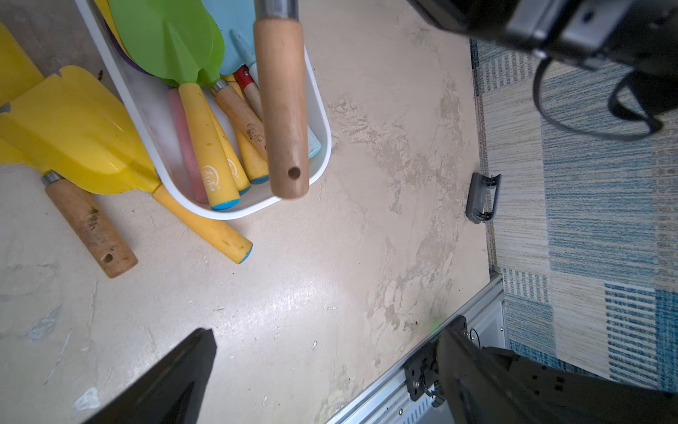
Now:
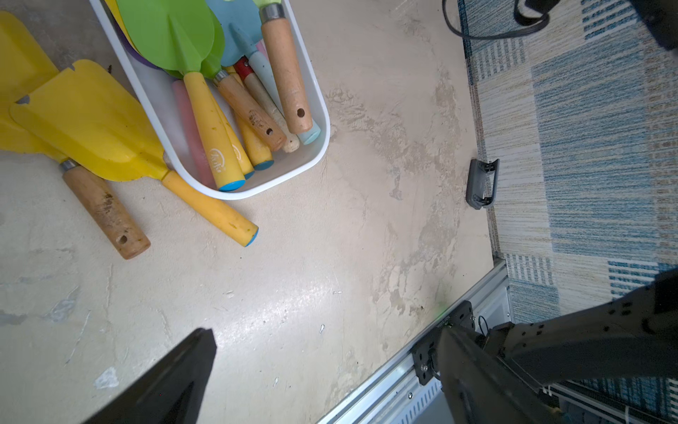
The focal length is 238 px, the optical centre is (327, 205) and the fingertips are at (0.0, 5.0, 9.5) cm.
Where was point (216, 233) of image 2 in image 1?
[209, 248]
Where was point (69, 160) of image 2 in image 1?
[53, 173]
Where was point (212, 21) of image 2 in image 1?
[211, 28]
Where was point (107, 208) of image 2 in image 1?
[92, 225]
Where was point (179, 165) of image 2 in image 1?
[169, 184]
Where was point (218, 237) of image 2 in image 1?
[210, 252]
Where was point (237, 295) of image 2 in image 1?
[228, 311]
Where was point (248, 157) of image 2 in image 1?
[244, 172]
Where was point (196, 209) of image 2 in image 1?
[188, 224]
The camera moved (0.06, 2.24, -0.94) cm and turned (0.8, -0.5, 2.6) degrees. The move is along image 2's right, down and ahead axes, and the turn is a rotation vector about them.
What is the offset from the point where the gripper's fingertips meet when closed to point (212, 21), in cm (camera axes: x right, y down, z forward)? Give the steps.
In image 1: (211, 28)
Lens distortion: small
Corrected for the turn = (211, 28) rotated by (-0.8, 0.5, -2.6) degrees = (207, 39)
Disparity in y = 39 − 21 = 18 px
Pixels from centre = 39 − 205 = -166 px
Depth = (focal length × move down − pixels from centre × move ahead) ÷ disparity = (238 × 2.24 − (-166) × (-0.94)) ÷ 18 = (533.12 − 156.04) ÷ 18 = 377.08 ÷ 18 = 20.9 cm
Right of the camera ≈ -10.1 cm
Down from the camera ≈ -15.2 cm
Offset = (right, down, depth) − fingertips = (-10.1, -15.2, 20.9) − (0.0, 5.0, 9.5) = (-10.1, -20.2, 11.4) cm
Would closing now pinch that exact spot? no
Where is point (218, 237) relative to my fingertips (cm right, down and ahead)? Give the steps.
In image 1: (210, 252)
Lens distortion: small
Corrected for the turn = (210, 252) rotated by (-0.8, 0.5, -2.6) degrees = (215, 260)
Disparity in y = 260 − 237 = 23 px
Pixels from centre = 260 − 205 = 55 px
Depth = (focal length × move down − pixels from centre × move ahead) ÷ disparity = (238 × 2.24 − 55 × (-0.94)) ÷ 23 = (533.12 − (-51.7)) ÷ 23 = 584.82 ÷ 23 = 25.4 cm
Right of the camera ≈ -11.6 cm
Down from the camera ≈ 3.2 cm
Offset = (right, down, depth) − fingertips = (-11.6, 3.2, 25.4) − (0.0, 5.0, 9.5) = (-11.6, -1.8, 15.9) cm
Would closing now pinch that exact spot? no
